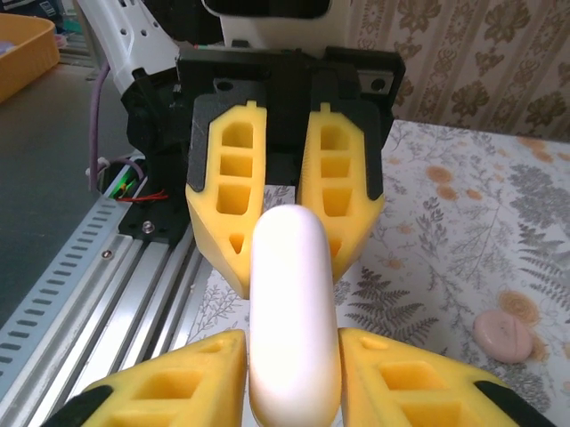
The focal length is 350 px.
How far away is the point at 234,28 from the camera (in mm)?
152

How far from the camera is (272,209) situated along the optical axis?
103 mm

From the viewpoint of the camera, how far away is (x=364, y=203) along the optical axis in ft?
0.398

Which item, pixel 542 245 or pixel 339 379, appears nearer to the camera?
pixel 339 379

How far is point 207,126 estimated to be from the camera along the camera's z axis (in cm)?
12.6

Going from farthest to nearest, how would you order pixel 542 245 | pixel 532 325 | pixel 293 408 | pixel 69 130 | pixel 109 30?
pixel 69 130
pixel 542 245
pixel 532 325
pixel 109 30
pixel 293 408

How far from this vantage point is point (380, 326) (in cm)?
33.3

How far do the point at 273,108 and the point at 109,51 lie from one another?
0.266 m

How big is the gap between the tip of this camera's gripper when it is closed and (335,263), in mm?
31

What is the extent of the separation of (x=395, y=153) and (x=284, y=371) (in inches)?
19.94

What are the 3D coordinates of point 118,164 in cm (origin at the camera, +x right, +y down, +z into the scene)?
(-23.3, -6.8, 47.5)

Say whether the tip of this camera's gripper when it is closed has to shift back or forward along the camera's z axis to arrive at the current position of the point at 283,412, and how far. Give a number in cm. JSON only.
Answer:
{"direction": "back", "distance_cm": 1.7}

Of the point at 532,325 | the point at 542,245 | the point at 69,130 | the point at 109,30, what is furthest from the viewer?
the point at 69,130

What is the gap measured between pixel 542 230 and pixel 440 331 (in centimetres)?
22.7

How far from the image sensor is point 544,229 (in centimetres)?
44.0

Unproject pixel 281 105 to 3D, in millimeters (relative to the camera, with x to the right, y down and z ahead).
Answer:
(-3, -48, 155)

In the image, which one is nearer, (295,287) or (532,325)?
(295,287)

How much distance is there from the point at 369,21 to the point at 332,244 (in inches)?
23.10

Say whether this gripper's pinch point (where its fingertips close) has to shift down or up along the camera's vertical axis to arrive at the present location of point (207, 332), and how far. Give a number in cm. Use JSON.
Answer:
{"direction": "down", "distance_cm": 7.3}

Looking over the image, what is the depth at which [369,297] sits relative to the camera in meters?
0.354

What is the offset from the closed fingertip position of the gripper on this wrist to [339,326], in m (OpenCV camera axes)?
(0.049, 0.072, 0.238)

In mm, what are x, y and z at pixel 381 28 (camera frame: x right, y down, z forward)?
(160, -314, 587)

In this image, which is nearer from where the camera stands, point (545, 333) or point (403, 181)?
point (545, 333)

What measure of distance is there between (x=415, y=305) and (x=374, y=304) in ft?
0.139

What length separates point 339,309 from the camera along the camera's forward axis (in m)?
0.344

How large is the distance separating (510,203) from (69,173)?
1.952 ft

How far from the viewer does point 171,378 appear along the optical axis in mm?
72
